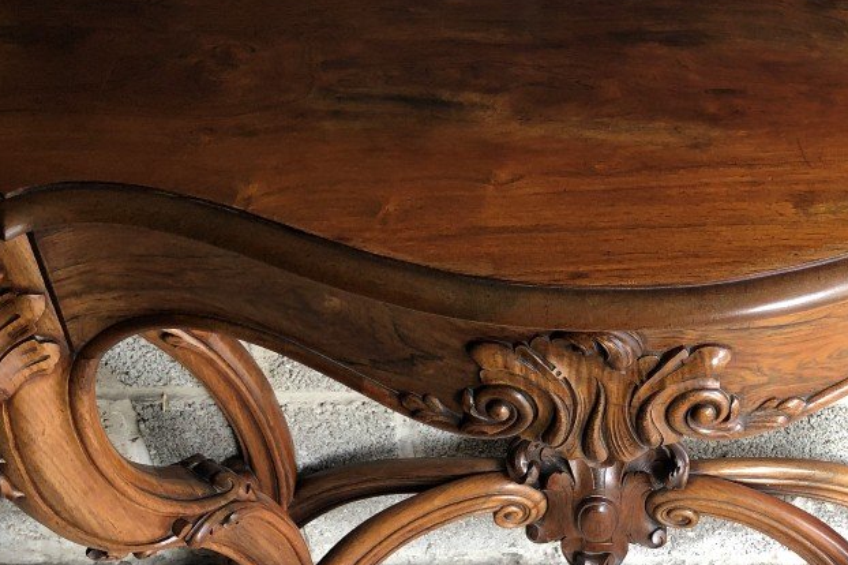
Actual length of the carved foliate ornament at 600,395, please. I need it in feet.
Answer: 1.2 feet
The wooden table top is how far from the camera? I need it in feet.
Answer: 5.1 feet
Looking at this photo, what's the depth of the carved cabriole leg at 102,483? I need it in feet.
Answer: 5.8 feet
